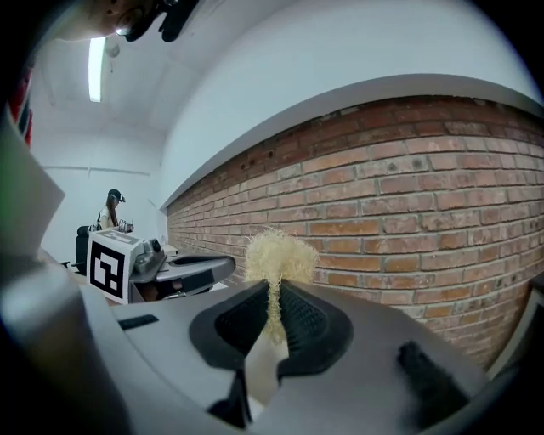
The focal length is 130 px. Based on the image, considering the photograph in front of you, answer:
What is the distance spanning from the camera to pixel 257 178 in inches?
24.65

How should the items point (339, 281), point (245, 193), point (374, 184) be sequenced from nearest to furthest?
point (374, 184) < point (339, 281) < point (245, 193)

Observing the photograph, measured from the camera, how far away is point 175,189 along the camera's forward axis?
1.109 metres

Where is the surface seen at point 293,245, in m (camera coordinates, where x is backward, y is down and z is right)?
(-0.110, 0.024, 0.018)

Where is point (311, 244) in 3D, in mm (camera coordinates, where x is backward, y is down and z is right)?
(-461, 100, 141)

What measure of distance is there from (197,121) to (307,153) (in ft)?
3.430

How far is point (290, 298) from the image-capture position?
0.083 m

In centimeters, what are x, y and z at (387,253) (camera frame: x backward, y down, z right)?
(-31.3, 11.2, 35.1)

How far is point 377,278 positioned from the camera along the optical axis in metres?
0.323

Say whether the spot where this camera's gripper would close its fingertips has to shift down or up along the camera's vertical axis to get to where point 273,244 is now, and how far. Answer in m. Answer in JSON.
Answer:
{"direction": "up", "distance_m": 0.030}

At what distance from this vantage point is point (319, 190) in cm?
44.5

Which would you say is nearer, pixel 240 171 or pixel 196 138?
pixel 240 171

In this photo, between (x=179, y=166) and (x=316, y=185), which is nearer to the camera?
(x=316, y=185)

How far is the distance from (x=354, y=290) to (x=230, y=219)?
0.708m

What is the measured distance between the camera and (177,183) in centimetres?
107.9

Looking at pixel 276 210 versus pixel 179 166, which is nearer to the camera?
pixel 276 210

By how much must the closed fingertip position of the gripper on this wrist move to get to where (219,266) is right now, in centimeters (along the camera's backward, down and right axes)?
(-5.4, 1.3, -6.6)

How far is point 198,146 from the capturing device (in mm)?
781

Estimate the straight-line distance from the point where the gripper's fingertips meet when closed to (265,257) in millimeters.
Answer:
19

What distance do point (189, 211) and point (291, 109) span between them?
130.2 cm

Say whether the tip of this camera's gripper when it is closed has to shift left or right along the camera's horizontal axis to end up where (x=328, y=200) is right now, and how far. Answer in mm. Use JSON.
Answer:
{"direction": "right", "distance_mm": 199}

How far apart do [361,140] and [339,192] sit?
0.660 ft

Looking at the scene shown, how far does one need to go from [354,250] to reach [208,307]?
0.441 meters

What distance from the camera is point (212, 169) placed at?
0.800 m

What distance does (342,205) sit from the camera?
15.63 inches

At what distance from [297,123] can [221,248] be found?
82.9 cm

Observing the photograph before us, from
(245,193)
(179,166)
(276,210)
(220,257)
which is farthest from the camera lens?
(179,166)
